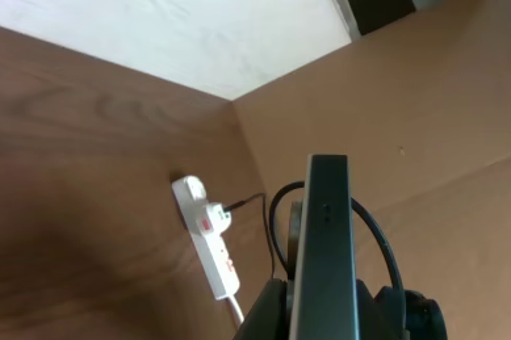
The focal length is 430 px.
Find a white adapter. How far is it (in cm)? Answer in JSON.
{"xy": [206, 218], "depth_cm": 67.9}
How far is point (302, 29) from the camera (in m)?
0.851
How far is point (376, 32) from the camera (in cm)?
104.1
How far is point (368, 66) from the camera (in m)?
1.044
